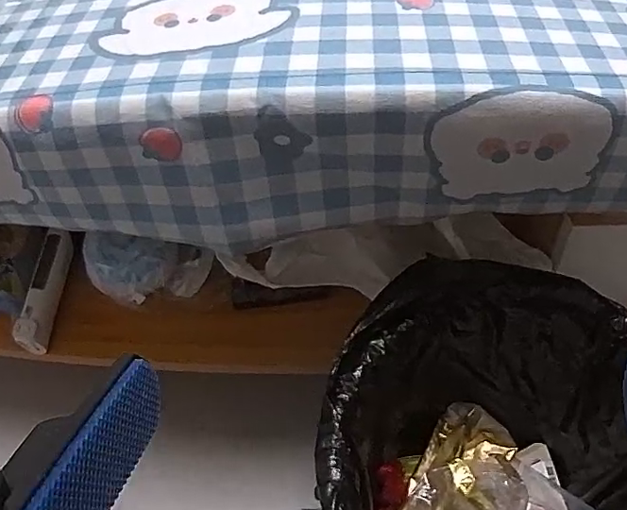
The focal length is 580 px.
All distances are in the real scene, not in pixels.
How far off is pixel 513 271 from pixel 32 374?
24.00 inches

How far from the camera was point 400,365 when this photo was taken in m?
0.44

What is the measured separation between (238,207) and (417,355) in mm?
203

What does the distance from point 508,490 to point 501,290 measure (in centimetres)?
18.1

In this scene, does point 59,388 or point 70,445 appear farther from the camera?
point 59,388

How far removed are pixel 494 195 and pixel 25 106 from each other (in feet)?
0.91

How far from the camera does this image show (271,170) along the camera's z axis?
0.31m

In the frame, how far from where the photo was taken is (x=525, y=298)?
42.3 centimetres

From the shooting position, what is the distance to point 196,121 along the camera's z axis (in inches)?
11.35

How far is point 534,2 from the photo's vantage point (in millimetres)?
325

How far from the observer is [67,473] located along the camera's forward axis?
0.08 meters

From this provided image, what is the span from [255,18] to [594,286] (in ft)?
1.15

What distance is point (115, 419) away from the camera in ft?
0.32

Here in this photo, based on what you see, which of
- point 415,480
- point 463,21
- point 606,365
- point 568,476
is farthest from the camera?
point 568,476

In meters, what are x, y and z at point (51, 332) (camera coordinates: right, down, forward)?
(-0.268, 0.083, 0.548)

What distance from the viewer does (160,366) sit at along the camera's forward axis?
0.54 m

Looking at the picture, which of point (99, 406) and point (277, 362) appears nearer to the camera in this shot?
point (99, 406)

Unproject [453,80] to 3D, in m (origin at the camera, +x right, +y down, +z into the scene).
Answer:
(0.070, -0.087, 0.276)

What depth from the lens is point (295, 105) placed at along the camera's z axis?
0.28 meters

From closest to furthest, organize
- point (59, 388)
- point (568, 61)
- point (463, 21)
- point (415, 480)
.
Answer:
1. point (568, 61)
2. point (463, 21)
3. point (415, 480)
4. point (59, 388)

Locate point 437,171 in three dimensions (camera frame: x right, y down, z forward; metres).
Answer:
(0.068, -0.046, 0.310)

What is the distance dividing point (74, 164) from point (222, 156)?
9.0 centimetres

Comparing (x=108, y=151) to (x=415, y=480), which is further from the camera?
(x=415, y=480)
